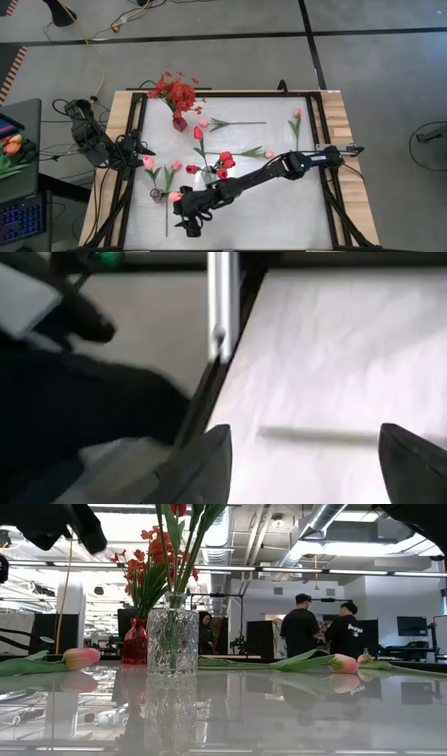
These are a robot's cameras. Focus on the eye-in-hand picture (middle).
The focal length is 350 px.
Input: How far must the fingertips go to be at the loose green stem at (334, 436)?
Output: 12.5 cm
